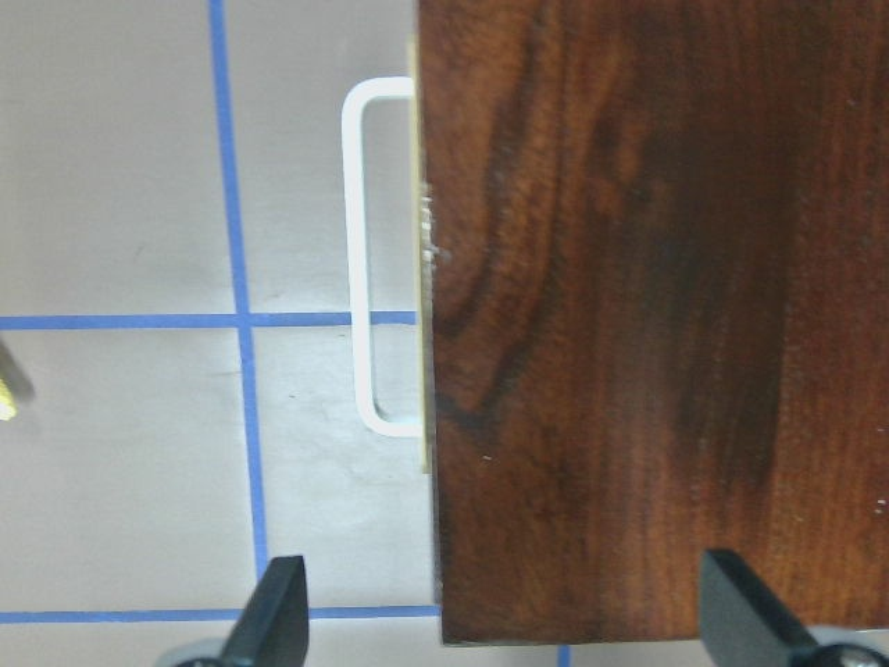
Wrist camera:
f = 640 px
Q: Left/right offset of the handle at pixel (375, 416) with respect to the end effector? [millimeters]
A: Close to 49mm left.
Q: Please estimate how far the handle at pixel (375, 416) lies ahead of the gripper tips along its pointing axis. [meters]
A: 0.157m from the fingertips.
